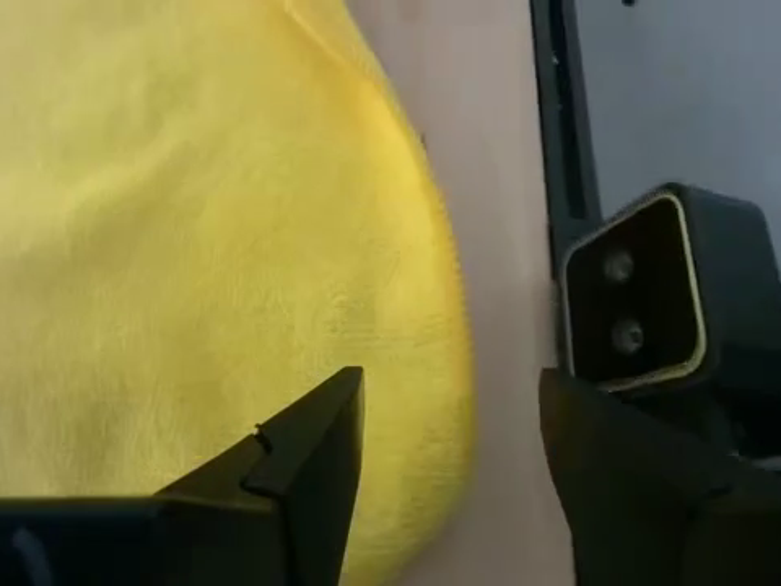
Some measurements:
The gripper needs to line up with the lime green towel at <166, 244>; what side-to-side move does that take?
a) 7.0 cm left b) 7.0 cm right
a) 7.0 cm left
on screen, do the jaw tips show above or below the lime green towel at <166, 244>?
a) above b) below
b) below
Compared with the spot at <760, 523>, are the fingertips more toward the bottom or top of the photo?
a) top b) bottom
a) top
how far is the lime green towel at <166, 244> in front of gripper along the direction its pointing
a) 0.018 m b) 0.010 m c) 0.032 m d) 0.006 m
c) 0.032 m
